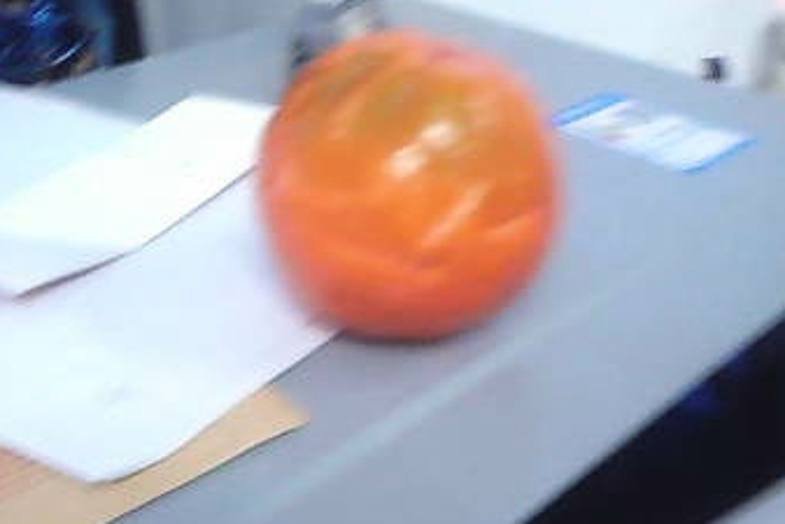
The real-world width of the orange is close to 0.071 m.
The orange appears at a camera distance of 0.230 m.
